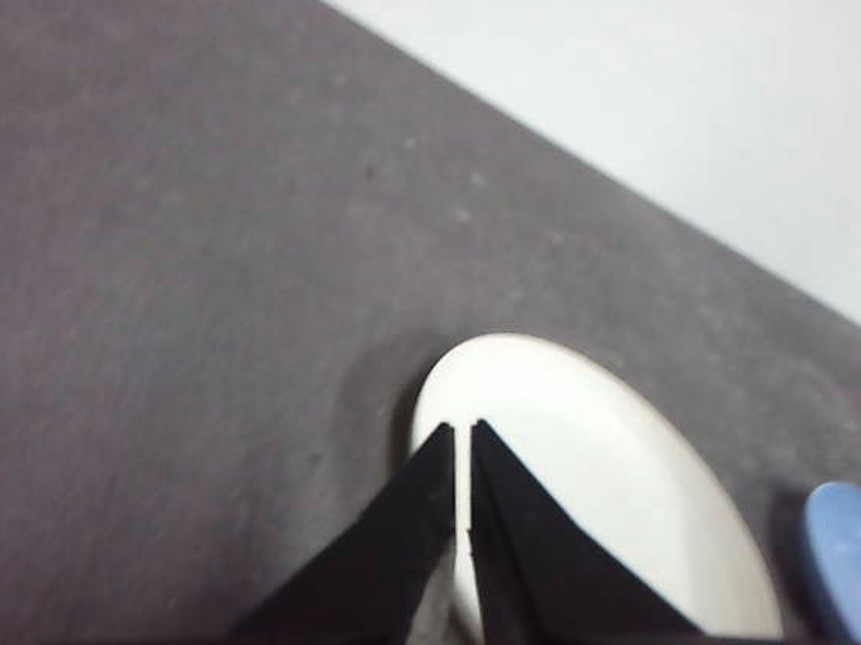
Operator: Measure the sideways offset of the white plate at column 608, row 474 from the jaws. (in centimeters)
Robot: 7.7 centimetres right, more or less.
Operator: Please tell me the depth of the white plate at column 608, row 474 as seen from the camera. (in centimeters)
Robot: It's about 38.4 centimetres away.
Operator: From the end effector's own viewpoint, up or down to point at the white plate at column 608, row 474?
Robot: Shift down.
